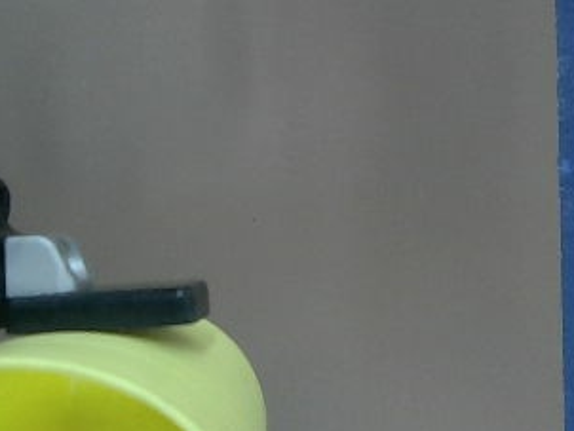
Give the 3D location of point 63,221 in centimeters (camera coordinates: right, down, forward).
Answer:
(-12.8, 0.3, 50.5)

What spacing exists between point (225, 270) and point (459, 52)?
6.55 inches

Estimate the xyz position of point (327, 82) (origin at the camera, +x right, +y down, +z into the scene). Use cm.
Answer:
(2.0, -6.6, 43.3)

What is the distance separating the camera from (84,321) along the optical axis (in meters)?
0.178

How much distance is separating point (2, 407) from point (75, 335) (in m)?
0.025

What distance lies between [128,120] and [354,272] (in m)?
0.151

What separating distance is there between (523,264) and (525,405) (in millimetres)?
65

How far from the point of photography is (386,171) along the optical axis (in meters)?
0.427

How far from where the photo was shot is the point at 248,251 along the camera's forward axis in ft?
1.516

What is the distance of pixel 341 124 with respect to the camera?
0.433 m

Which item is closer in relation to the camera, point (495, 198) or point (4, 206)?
point (4, 206)

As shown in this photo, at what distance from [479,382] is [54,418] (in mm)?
270

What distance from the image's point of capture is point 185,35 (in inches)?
18.13

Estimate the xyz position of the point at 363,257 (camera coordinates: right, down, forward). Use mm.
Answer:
(38, 20, 438)

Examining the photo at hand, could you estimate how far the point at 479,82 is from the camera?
1.325ft

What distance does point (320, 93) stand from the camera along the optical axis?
0.435 m

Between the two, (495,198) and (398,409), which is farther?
(398,409)

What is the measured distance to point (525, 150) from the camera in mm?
400

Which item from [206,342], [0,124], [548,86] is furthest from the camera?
[0,124]

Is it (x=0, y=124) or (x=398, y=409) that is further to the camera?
(x=0, y=124)

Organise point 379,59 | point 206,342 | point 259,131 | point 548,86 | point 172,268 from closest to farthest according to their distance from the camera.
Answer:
point 206,342 → point 548,86 → point 379,59 → point 259,131 → point 172,268

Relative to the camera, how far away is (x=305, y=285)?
452mm

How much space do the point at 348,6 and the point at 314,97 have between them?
4.8 cm
